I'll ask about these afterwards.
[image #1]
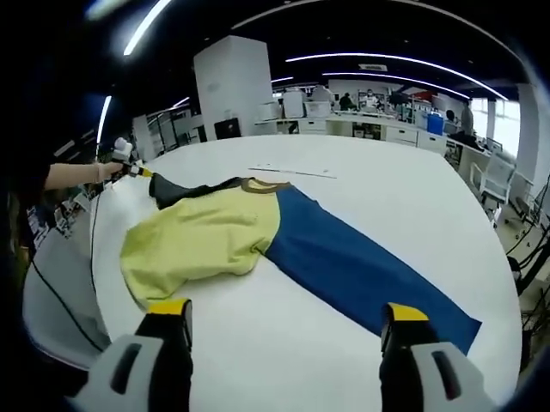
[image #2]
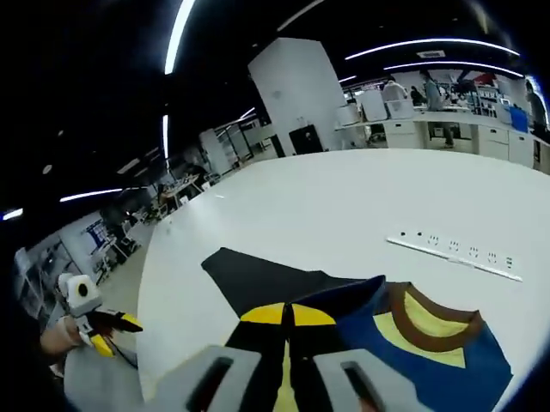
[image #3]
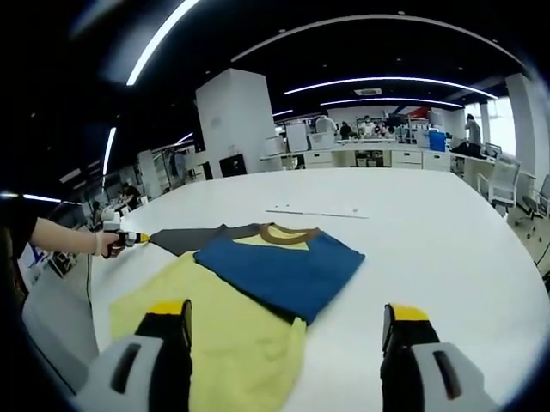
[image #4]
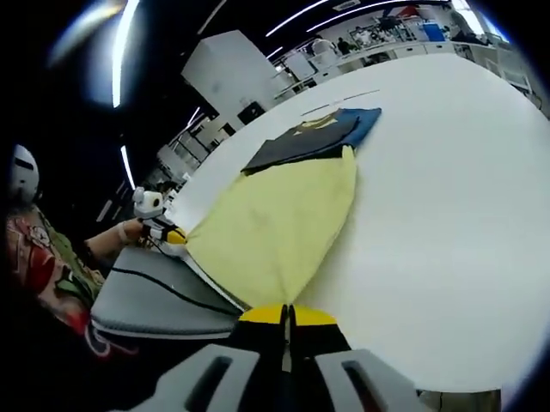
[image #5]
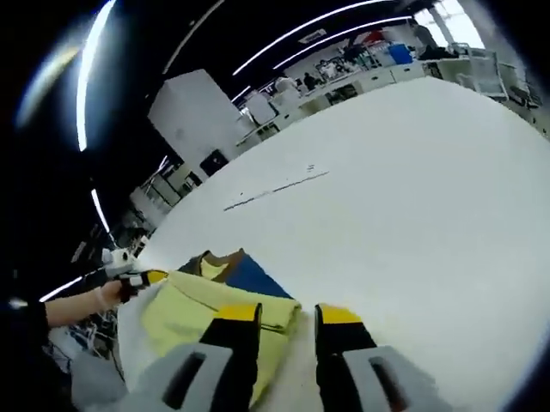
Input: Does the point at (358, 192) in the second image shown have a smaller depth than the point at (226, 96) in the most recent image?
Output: Yes.
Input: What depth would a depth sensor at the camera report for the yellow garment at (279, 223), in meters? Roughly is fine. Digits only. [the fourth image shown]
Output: 0.21
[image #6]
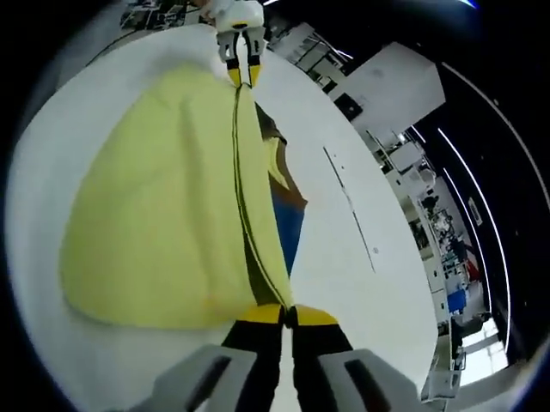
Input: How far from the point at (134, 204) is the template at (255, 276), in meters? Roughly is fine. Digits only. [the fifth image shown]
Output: 6.17
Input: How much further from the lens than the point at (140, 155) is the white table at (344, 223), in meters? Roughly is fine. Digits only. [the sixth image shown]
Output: 0.16
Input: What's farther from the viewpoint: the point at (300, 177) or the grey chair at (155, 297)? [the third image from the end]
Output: point at (300, 177)
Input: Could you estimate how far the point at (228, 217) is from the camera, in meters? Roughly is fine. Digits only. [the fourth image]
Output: 0.32
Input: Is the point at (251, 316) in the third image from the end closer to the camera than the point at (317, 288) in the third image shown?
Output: Yes.
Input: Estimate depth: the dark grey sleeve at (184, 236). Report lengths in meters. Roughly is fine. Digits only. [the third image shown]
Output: 0.47
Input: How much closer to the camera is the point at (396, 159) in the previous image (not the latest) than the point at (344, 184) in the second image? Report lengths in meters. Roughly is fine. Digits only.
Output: 0.36
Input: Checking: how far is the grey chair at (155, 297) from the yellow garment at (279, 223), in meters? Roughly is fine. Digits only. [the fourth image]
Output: 0.18
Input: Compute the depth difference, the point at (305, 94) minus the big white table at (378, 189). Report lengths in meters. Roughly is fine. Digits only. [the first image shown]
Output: 1.73
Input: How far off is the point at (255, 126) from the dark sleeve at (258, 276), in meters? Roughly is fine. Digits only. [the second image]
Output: 5.85
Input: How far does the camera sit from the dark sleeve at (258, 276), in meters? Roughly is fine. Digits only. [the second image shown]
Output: 0.34
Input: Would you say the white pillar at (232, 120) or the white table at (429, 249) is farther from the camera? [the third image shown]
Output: white pillar
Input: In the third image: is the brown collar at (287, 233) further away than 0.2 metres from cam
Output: Yes.
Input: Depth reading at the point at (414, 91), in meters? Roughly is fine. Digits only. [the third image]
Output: 3.49
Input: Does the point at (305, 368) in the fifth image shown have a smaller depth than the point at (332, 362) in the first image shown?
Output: Yes.
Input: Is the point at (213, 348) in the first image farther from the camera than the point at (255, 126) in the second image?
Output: No.
